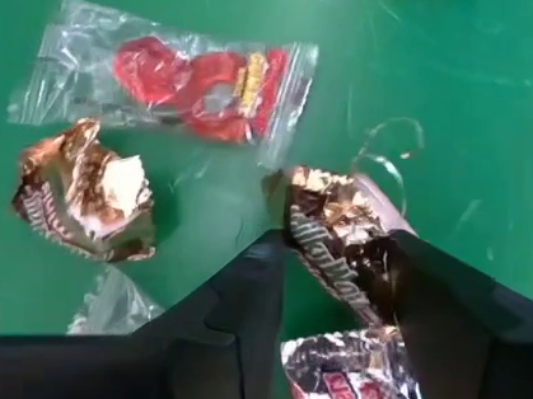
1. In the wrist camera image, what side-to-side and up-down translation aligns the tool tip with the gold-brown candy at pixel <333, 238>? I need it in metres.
left: 0.004, then up: 0.008
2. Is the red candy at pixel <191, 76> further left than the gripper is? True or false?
True
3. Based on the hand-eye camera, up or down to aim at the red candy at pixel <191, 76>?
up
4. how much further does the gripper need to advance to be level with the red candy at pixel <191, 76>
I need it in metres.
0.024
